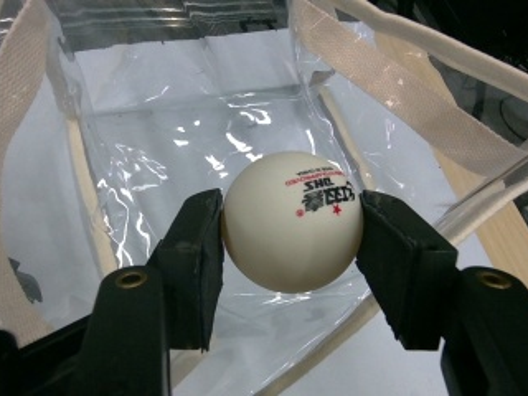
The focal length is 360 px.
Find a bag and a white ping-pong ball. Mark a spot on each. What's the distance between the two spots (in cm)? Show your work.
Bag: at (96, 132), depth ≈ 30.2 cm
White ping-pong ball: at (292, 208), depth ≈ 8.0 cm
Offset across the image ≈ 15.7 cm
Depth offset = 30.2 - 8.0 = 22.2 cm
Distance = √(offset across the image² + depth offset²) = √(15.7² + 22.2²) = 27.2 cm
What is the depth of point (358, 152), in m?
0.357
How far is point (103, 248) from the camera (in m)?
0.262
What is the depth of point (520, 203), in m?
1.224
